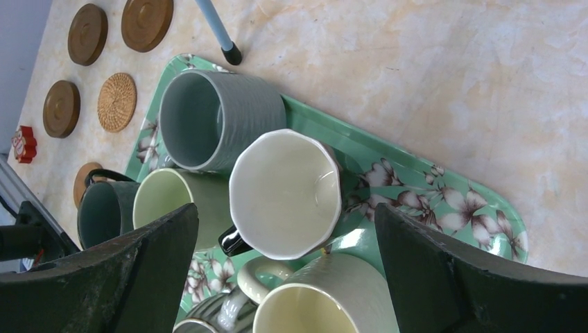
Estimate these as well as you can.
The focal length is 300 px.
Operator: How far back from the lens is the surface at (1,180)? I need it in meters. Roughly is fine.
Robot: 0.67 m
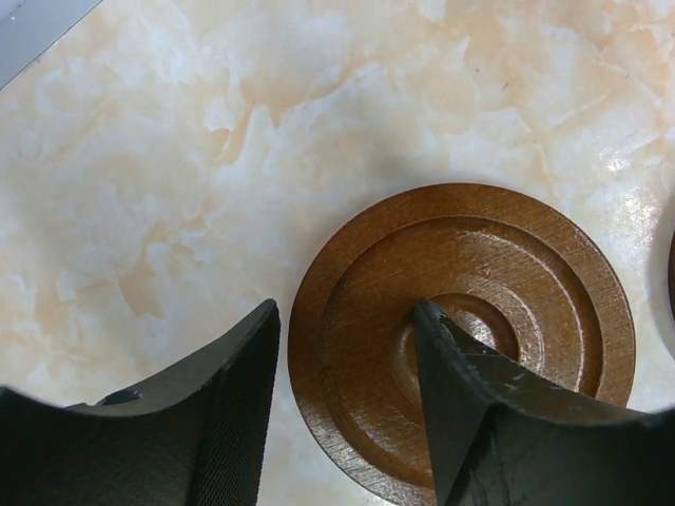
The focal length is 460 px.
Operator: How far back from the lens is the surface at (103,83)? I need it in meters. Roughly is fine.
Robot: 0.16 m
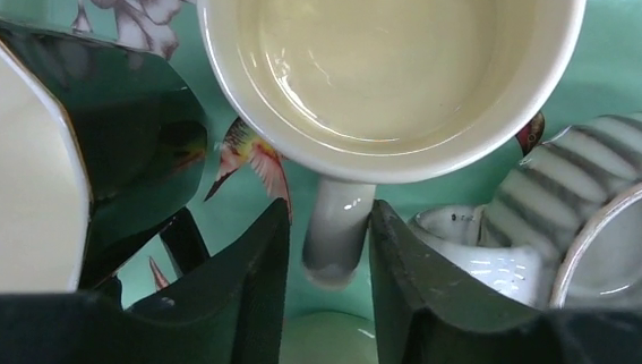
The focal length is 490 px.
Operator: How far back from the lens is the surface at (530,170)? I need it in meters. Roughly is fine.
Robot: 0.16 m
